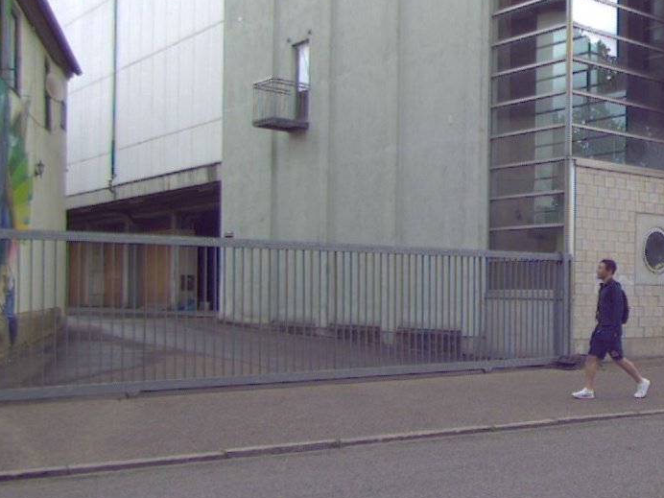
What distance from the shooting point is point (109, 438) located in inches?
380

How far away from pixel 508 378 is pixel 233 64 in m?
17.3

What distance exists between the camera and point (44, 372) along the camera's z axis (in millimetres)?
15052

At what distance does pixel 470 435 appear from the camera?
9336mm

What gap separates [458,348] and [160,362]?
4701 mm

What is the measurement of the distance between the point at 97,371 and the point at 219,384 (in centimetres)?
246

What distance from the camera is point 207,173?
34026 mm

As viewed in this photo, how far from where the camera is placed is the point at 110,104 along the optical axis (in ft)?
138

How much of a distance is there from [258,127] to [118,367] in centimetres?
1293

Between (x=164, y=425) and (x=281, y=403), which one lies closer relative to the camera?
(x=164, y=425)

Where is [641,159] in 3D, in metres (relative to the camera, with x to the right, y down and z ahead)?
(6.11, -1.76, 18.21)

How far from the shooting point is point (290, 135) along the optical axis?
25.9 metres

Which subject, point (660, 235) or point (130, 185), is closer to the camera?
point (660, 235)

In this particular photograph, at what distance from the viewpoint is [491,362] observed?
633 inches

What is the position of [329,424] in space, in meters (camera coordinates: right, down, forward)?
(0.00, 1.77, 10.17)

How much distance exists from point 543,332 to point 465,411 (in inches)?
269

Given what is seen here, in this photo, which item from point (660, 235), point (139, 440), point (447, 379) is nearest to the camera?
point (139, 440)

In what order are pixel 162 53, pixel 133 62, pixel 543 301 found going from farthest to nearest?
1. pixel 133 62
2. pixel 162 53
3. pixel 543 301

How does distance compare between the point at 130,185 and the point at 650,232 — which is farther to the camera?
the point at 130,185

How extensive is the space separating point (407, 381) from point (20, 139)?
10588 millimetres

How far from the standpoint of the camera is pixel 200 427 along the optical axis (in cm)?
1014

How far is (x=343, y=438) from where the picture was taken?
9.58m

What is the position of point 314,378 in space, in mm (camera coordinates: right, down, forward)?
(-210, 1782, 13979)
